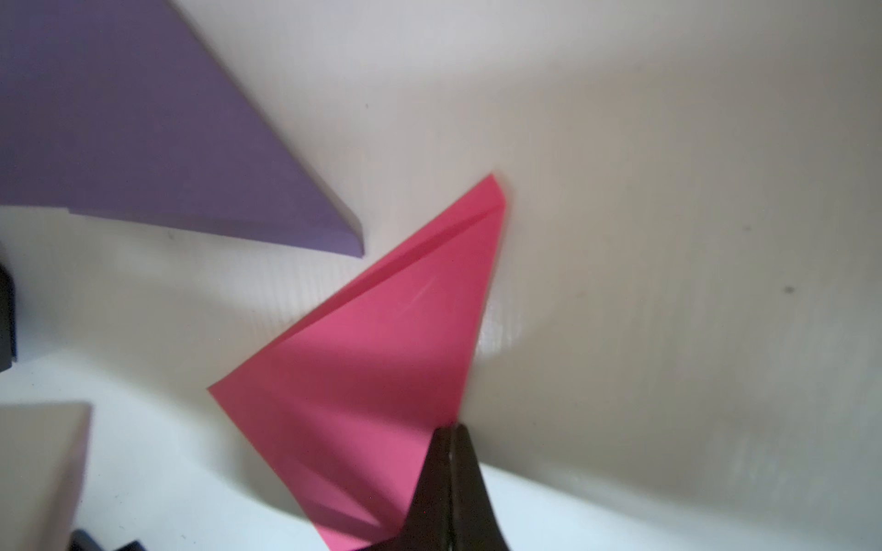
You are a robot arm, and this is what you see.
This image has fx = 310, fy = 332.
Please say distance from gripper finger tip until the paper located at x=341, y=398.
39 millimeters
